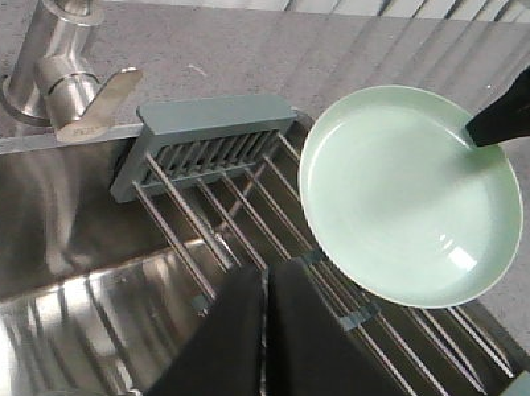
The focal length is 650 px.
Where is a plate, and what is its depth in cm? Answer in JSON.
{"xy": [413, 209], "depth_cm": 51.8}
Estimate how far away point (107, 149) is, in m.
0.53
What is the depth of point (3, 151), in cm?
45.1
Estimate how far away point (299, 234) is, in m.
0.62
